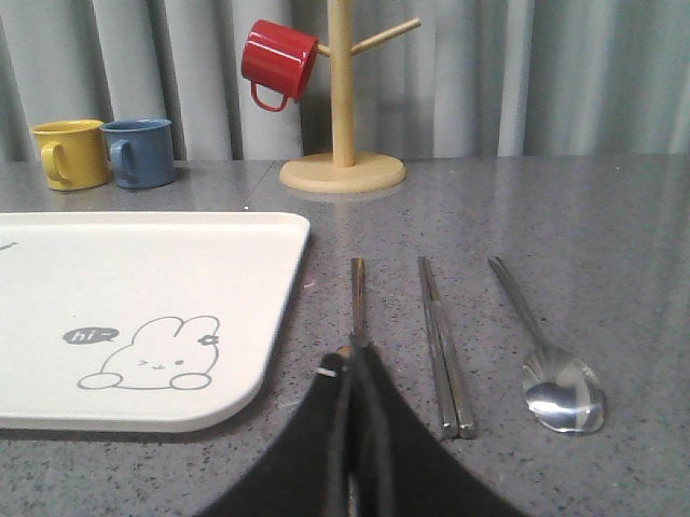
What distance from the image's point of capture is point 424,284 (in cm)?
36.3

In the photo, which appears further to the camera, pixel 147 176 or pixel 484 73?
pixel 484 73

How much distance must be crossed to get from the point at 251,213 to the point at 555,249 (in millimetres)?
255

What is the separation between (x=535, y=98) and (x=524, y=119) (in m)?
0.029

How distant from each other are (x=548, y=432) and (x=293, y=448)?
190 mm

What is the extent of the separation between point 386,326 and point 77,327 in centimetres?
18.6

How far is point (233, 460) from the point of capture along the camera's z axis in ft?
0.730

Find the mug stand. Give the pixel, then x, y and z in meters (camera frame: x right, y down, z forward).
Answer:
(343, 97), at (0.002, -0.165, 0.592)

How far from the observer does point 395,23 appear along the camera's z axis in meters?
0.655

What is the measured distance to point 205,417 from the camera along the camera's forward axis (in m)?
0.229

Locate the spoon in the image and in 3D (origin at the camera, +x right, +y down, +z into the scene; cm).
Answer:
(555,389), at (10.3, 6.9, 25.8)

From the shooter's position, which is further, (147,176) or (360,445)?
(147,176)

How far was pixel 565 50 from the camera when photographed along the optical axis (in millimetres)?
658

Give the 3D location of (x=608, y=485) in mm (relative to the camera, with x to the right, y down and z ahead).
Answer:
(103, 92, 206)

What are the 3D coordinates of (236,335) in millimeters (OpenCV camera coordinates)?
(-61, 52, 308)

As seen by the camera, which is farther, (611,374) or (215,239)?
(215,239)

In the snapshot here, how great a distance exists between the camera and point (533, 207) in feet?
1.675

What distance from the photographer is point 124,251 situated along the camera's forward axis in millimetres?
431

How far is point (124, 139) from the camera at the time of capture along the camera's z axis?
1.927 ft
